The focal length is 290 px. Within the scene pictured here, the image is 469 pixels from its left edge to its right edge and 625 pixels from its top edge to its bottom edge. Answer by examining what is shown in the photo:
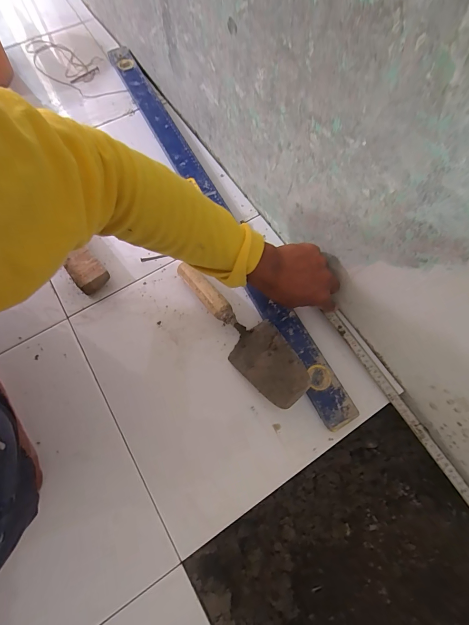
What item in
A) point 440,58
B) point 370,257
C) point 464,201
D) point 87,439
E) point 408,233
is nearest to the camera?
point 440,58

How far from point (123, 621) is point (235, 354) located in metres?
0.362

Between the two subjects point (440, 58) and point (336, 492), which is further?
point (336, 492)

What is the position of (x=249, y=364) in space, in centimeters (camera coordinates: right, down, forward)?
(2.3, 7.9, 45.4)

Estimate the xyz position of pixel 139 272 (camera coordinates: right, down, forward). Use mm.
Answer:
(-173, -72, 538)

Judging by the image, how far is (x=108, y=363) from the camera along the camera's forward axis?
19.02 inches

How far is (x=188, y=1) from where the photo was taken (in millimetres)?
428

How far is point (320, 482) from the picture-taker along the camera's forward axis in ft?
1.497

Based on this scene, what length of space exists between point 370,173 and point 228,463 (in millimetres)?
417

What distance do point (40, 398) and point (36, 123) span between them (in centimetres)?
40.9

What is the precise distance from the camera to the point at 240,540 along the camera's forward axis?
0.423 metres

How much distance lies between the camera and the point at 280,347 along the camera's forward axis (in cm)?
44.5

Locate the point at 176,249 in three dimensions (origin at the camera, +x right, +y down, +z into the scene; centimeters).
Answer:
(-6.7, -7.2, 33.9)

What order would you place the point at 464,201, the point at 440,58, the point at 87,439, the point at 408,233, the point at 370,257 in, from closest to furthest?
the point at 440,58
the point at 464,201
the point at 408,233
the point at 370,257
the point at 87,439

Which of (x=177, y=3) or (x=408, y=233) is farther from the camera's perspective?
(x=177, y=3)

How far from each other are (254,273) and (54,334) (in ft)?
1.183

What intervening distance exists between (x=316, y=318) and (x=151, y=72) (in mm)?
691

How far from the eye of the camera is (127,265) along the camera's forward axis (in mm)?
547

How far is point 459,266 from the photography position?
10.98 inches

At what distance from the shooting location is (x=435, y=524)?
43.1 centimetres

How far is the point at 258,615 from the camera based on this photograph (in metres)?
0.388

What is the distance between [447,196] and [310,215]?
198 millimetres

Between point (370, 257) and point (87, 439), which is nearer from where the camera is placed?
point (370, 257)
